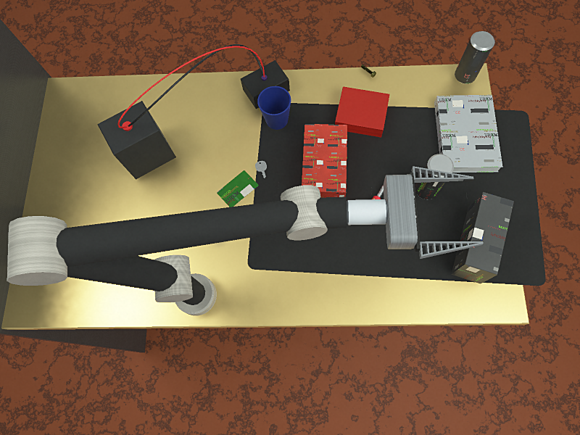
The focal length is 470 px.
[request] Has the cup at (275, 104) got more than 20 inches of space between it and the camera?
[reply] Yes
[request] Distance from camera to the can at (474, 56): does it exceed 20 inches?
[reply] Yes
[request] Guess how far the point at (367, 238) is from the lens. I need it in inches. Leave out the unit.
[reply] 41.4
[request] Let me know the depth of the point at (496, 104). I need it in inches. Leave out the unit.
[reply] 85.8
